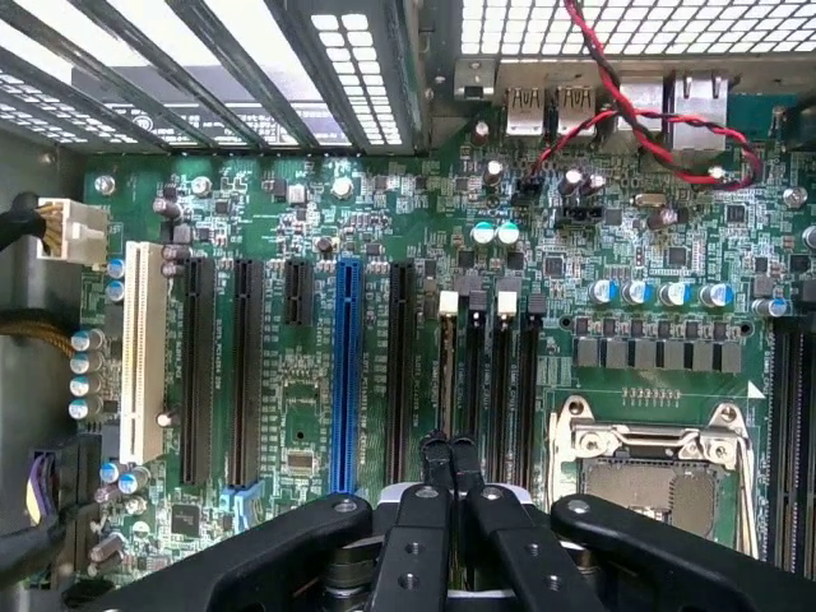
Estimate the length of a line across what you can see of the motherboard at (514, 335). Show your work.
Real size ≈ 26.5 cm
Edges: (99, 352), (771, 326)
Size in pixels = √((771 - 99)² + (352 - 326)²) = 673 px
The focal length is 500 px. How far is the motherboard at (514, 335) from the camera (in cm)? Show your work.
Distance from the camera = focal length × real size / size in pixels = 500 × 26.5 / 673 = 19.7 cm
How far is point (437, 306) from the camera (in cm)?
19.6
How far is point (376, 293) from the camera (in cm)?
19.9
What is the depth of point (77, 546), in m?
0.196
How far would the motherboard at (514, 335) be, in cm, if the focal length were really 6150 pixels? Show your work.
Distance from the camera = focal length × real size / size in pixels = 6150 × 26.5 / 673 = 242.2 cm
